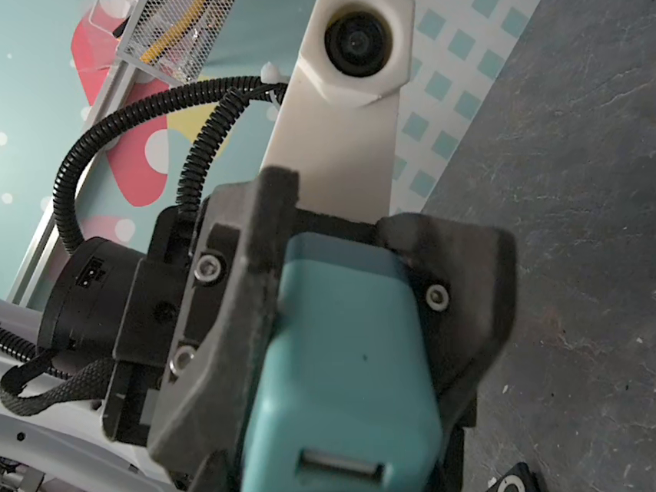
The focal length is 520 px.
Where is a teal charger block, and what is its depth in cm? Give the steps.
Pixel: (342, 443)
Endpoints: (254, 403), (440, 444)
Span in pixels = √((440 - 254)² + (444 - 403)²) = 190 px
Actual span ≈ 2.6 cm
Distance from the camera = focal length · actual span / span in pixels = 520 · 2.6 / 190 = 7.1 cm
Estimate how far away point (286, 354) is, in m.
0.07
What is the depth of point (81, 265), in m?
0.23
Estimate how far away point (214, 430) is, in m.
0.10
